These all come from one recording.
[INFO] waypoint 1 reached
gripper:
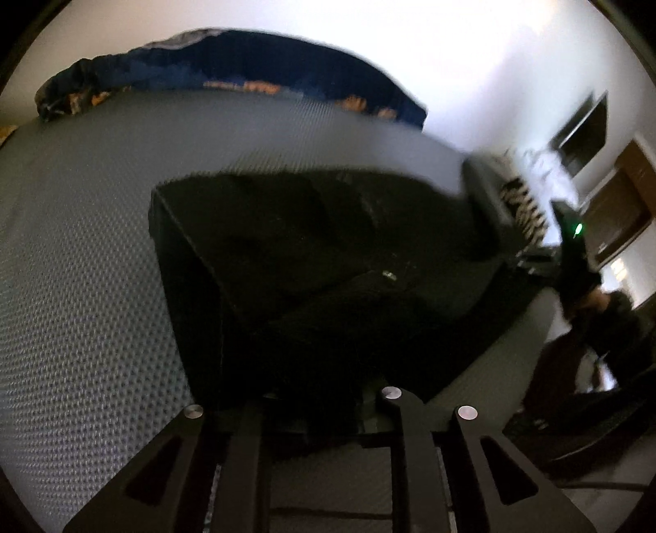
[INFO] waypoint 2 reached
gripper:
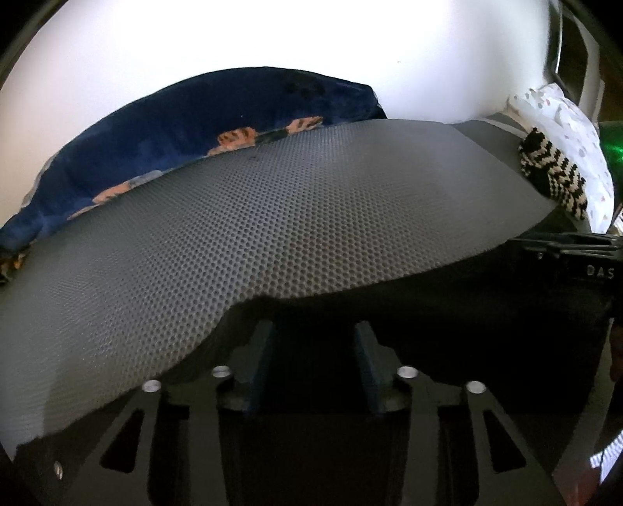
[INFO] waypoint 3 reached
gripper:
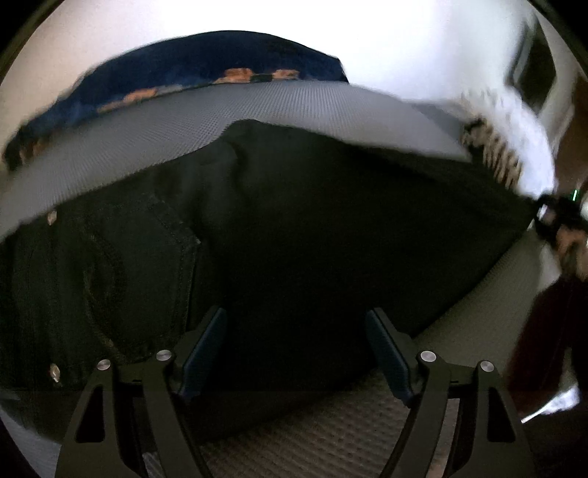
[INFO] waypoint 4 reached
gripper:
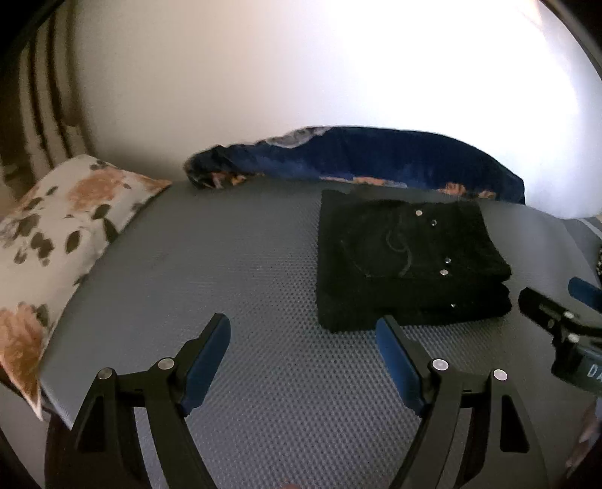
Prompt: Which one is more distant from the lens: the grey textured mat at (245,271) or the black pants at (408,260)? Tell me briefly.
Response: The grey textured mat is the more distant one.

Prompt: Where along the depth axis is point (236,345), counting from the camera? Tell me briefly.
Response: Maybe 226 mm.

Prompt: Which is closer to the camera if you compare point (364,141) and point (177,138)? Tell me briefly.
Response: Looks like point (364,141).

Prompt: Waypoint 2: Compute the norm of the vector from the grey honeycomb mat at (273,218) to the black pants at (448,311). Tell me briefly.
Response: Looks like 161 mm.

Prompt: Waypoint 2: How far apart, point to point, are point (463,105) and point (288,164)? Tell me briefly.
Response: 597 mm

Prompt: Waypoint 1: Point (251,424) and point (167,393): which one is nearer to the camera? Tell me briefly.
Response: I'd say point (251,424).

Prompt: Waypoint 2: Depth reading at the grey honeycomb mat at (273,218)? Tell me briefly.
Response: Roughly 212 mm.

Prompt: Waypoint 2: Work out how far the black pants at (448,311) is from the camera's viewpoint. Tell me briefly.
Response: The black pants at (448,311) sits about 127 mm away.

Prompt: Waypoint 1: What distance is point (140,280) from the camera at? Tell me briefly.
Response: Close to 137 mm.

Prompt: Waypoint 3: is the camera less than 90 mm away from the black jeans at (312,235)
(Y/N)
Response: N.

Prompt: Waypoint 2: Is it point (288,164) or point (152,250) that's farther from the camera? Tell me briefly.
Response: Point (288,164) is more distant.

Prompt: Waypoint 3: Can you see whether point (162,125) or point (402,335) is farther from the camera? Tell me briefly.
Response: It would be point (162,125).

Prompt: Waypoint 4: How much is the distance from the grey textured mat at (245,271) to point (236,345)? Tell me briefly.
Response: Around 106 mm.

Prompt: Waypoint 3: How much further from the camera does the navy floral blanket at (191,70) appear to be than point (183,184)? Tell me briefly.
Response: Roughly 119 mm.

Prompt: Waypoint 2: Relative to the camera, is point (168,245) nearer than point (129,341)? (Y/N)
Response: N.

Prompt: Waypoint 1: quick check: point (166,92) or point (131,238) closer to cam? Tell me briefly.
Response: Point (131,238), I think.

